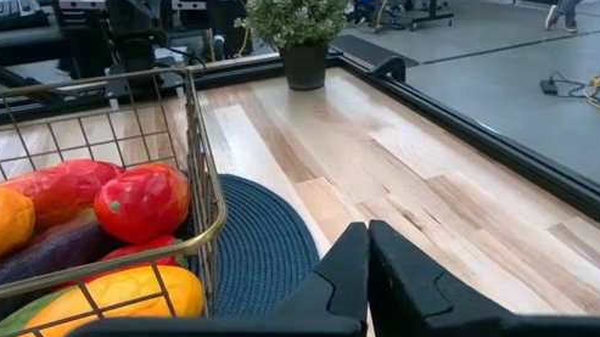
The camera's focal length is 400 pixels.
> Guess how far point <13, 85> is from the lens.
65.1 cm.
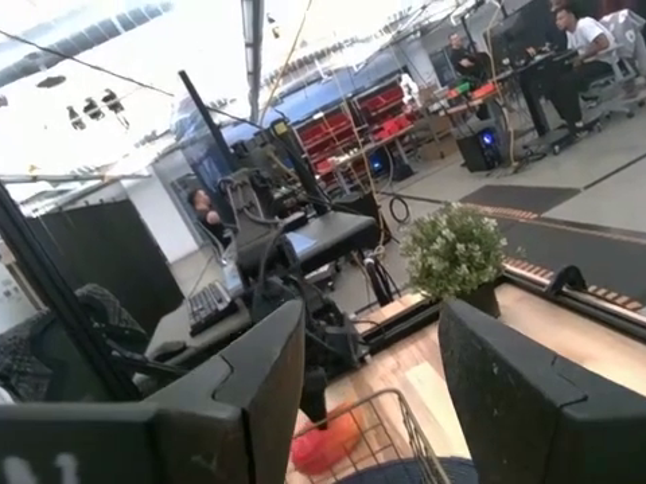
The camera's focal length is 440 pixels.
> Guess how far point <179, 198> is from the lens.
445.0 cm.
